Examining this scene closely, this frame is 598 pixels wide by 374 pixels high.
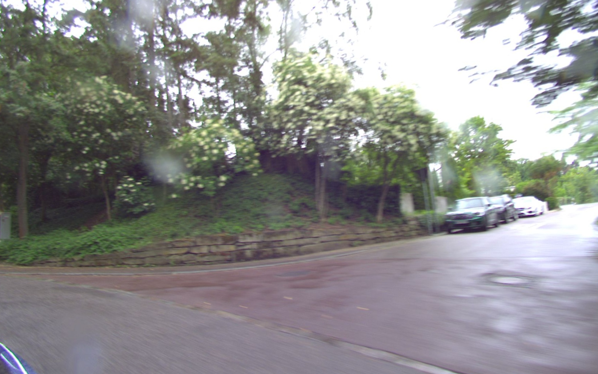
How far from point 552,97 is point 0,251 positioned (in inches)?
633

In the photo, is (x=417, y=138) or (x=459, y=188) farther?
(x=459, y=188)

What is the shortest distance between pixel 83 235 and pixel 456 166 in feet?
70.0

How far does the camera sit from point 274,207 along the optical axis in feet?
44.2

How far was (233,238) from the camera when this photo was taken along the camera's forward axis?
1123cm

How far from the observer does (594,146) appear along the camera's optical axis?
12062mm

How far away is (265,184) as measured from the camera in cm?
1452

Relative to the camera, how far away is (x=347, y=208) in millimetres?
15220

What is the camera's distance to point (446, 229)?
16120 millimetres

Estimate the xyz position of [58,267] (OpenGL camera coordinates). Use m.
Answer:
(-7.32, -2.40, -11.30)

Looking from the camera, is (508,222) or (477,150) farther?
(477,150)

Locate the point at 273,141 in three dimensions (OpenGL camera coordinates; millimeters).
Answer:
(-1042, 1862, -15266)

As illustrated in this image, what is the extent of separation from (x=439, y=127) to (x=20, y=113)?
543 inches

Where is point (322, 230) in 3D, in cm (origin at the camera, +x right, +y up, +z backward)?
(85, -148, -1260)

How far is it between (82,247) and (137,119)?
5.26 metres

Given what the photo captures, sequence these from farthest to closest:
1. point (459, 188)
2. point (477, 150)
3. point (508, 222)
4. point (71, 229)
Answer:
point (477, 150)
point (459, 188)
point (508, 222)
point (71, 229)

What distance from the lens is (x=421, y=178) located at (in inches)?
779

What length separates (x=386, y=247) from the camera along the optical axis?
39.6 feet

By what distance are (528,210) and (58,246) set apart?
2590 cm

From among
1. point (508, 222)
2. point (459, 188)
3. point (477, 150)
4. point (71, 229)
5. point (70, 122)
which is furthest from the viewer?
point (477, 150)

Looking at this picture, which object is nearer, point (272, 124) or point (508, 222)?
point (272, 124)

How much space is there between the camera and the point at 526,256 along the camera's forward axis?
293 inches

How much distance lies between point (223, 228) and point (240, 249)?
109cm
